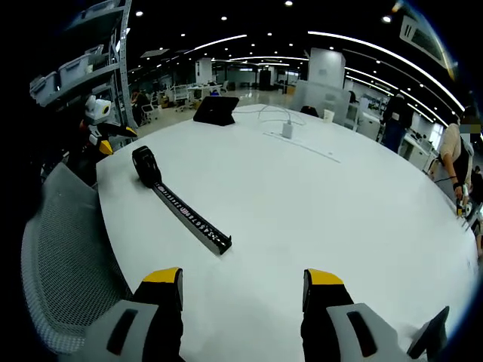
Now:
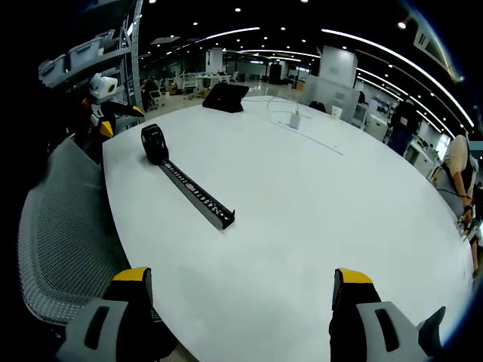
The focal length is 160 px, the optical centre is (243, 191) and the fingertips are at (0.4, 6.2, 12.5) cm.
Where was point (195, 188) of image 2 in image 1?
[189, 212]
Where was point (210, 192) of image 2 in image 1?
[204, 217]
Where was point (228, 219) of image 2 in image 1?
[225, 245]
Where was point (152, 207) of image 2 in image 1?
[149, 233]
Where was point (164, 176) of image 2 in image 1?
[158, 199]
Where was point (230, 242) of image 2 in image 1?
[229, 266]
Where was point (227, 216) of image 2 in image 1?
[224, 241]
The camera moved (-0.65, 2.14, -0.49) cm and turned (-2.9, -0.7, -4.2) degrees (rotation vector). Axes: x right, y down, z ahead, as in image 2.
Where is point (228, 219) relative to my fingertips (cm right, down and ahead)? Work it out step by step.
Match in image 1: (225, 245)
Lens distortion: too large to triangulate
Estimated depth ≈ 21.9 cm
Right of the camera = (x - centre x) · depth / focal length = (228 - 243) · 21.9 / 160 = -2.1 cm
Down from the camera = (y - centre y) · depth / focal length = (219 - 191) · 21.9 / 160 = 3.8 cm
From the fingertips = (right, down, depth) - fingertips = (-2.1, 3.8, 21.9) - (0.4, 6.2, 12.5) = (-2.5, -2.4, 9.4) cm
Is that point where the fingertips would close? no
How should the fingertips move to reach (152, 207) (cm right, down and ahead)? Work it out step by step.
Match in image 1: (149, 233)
Lens distortion: too large to triangulate
Estimated depth ≈ 23.8 cm
Right of the camera ≈ -15.2 cm
Down from the camera ≈ 2.6 cm
From the fingertips = (right, down, depth) - fingertips = (-15.2, 2.6, 23.8) - (0.4, 6.2, 12.5) = (-15.6, -3.6, 11.3) cm
Is that point where the fingertips would close? no
